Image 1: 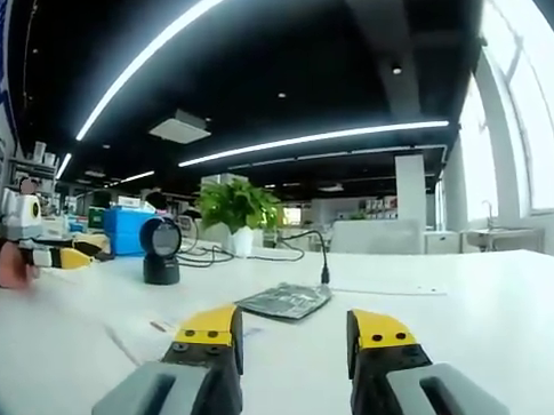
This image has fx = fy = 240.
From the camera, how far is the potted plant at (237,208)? about 0.93m
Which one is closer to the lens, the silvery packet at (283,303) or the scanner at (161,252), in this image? the silvery packet
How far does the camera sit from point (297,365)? about 0.19m
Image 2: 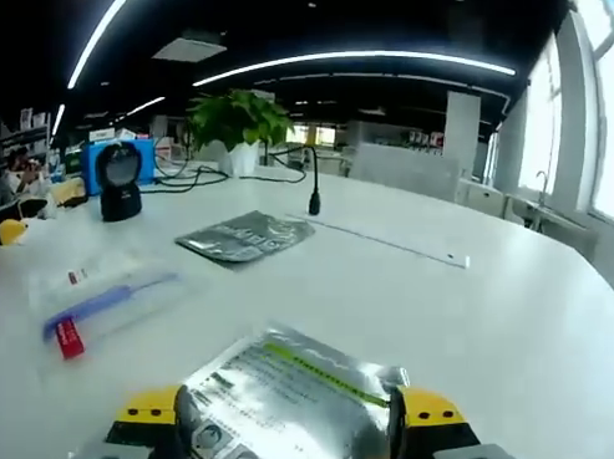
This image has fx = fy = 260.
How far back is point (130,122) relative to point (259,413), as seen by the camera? about 4.92m
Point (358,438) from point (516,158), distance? about 4.53m
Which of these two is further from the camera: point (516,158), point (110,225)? point (516,158)
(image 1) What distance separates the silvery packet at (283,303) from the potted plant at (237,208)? about 0.62m
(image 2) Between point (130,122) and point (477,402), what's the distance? about 7.16m
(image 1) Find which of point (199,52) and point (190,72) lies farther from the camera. point (190,72)
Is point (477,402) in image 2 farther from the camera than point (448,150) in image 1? no
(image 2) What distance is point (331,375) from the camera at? about 0.13m
